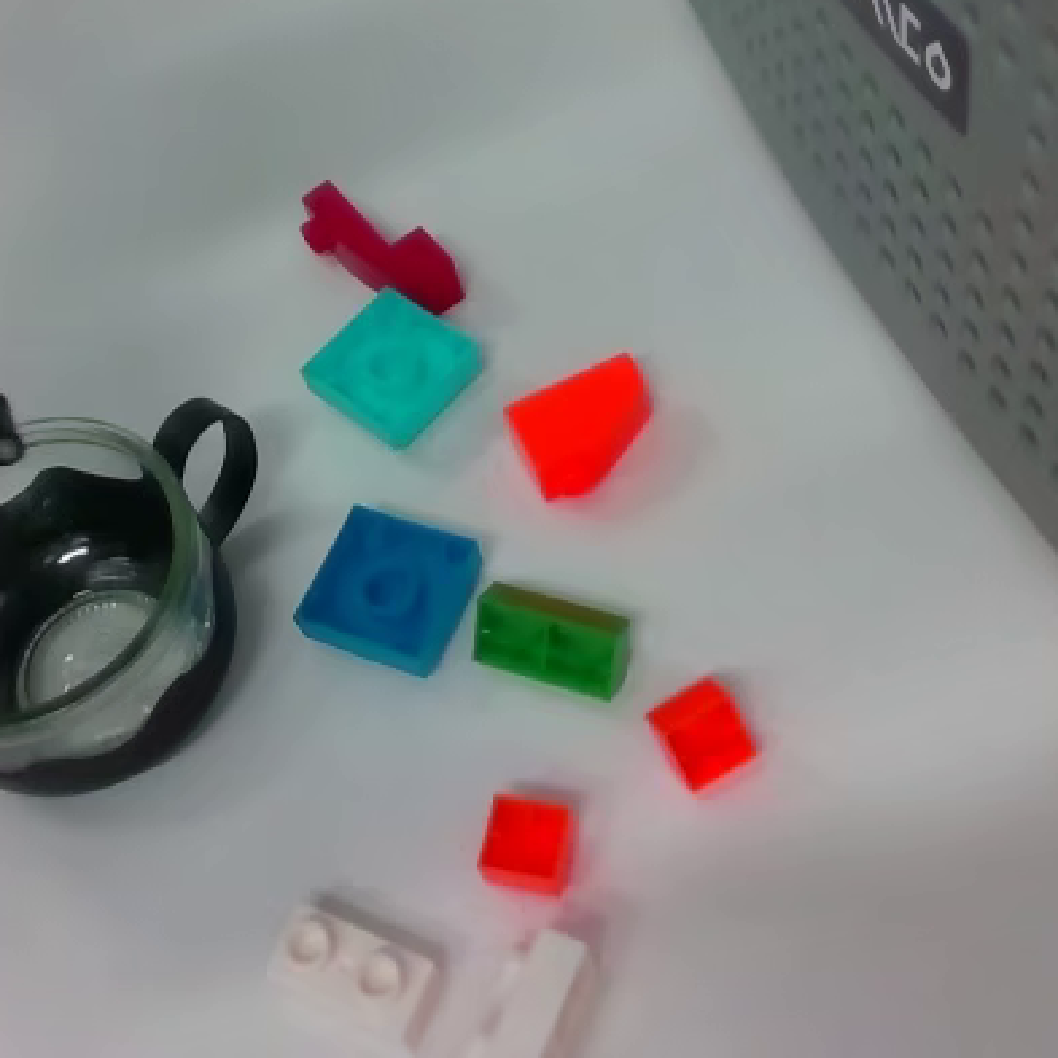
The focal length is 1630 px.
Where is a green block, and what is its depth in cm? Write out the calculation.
Position in the image: (558, 642)
Edge pixels: (476, 617), (628, 663)
Span in the image = √((628 − 476)² + (663 − 617)²) = 159 px
Physical span ≈ 3.4 cm
Depth = focal length × physical span ÷ span in the image = 1630 × 3.4 ÷ 159 = 34.9 cm
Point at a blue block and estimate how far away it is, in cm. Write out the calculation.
Position in the image: (391, 593)
Edge pixels: (325, 565), (461, 614)
Span in the image = √((461 − 325)² + (614 − 565)²) = 145 px
Physical span ≈ 3.3 cm
Depth = focal length × physical span ÷ span in the image = 1630 × 3.3 ÷ 145 = 37.1 cm
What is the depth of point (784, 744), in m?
0.33
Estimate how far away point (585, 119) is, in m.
0.44
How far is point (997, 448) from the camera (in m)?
0.33
